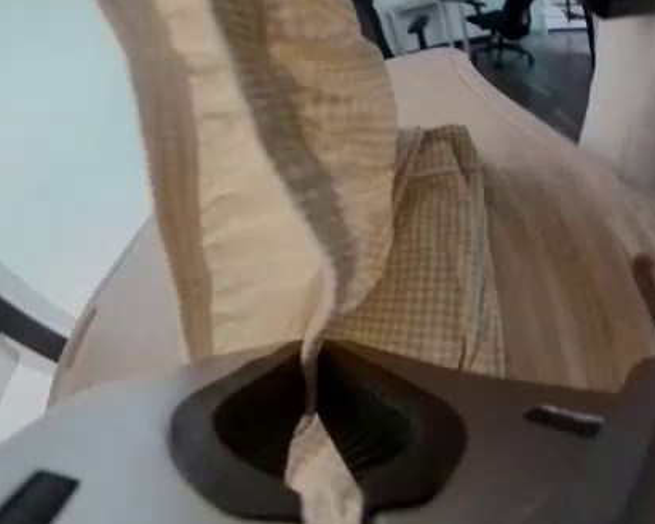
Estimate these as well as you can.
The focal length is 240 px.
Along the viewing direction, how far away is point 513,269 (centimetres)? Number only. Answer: 15
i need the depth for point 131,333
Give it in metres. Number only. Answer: 0.26
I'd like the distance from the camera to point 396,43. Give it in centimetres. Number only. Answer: 194
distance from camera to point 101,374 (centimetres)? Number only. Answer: 23
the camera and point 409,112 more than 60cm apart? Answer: no
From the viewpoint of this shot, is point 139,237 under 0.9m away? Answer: yes
